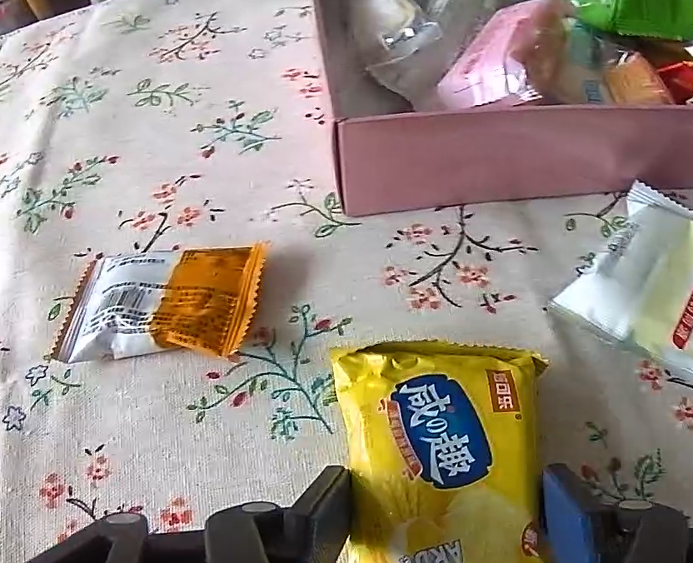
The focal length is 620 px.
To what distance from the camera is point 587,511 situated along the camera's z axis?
0.326 ft

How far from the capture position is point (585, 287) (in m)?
0.194

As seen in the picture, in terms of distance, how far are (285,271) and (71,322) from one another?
8.1 cm

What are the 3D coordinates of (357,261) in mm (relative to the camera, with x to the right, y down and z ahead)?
(4, -7, 218)

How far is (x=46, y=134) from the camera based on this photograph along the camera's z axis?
0.939ft

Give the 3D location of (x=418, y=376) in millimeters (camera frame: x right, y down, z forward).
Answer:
(18, 23, 151)

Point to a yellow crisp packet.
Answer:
[444,468]

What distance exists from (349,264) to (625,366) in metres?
0.100

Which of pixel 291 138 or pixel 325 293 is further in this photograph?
pixel 291 138

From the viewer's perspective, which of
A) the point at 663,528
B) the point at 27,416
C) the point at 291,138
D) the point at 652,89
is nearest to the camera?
the point at 663,528

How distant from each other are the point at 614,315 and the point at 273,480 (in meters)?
0.118

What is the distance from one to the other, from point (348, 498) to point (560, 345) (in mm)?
94

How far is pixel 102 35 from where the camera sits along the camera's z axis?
1.124 feet

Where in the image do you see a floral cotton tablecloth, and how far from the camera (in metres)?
[32, 168], 0.269 metres

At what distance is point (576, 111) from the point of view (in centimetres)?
20.0

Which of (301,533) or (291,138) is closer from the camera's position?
(301,533)

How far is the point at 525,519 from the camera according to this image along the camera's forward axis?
0.129 meters

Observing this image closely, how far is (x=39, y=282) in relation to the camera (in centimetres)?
22.6

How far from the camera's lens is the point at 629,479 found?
0.529 ft
